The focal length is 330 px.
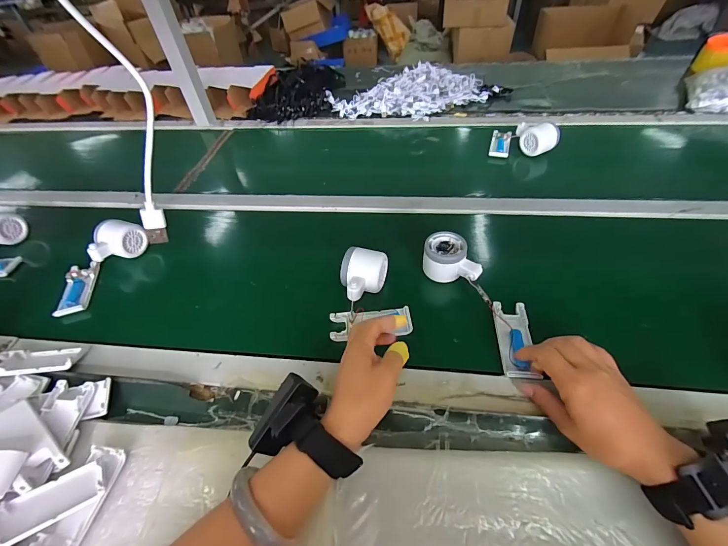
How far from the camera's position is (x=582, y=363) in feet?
1.036

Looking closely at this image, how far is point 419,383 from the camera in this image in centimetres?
38.0

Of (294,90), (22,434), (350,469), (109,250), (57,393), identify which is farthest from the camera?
(294,90)

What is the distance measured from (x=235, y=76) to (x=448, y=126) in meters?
0.672

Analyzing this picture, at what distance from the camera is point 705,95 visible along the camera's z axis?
740 mm

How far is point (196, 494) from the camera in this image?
0.310 meters

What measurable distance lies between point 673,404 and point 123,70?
157.6 centimetres

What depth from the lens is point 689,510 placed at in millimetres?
241

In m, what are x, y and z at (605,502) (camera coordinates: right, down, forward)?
(0.212, 0.201, 0.287)

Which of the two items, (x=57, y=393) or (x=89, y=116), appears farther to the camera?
(x=89, y=116)

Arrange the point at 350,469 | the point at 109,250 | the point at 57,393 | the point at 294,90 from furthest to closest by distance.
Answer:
the point at 294,90 → the point at 109,250 → the point at 57,393 → the point at 350,469

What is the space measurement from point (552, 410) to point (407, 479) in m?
0.159

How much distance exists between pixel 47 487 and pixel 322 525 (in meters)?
0.266

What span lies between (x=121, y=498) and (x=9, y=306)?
0.504 m

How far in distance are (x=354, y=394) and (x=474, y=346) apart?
0.223 m

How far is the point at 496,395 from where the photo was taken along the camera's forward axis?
0.363 metres

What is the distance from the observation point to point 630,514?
0.280 metres

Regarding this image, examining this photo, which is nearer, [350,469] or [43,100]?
[350,469]

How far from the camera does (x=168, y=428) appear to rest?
0.357 metres

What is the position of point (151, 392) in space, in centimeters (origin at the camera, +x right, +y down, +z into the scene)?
(-24.6, 13.8, 37.9)

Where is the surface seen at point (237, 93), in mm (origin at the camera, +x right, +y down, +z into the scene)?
(-361, -515, 941)

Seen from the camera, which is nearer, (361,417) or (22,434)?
(361,417)

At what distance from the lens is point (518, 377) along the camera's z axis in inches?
14.62
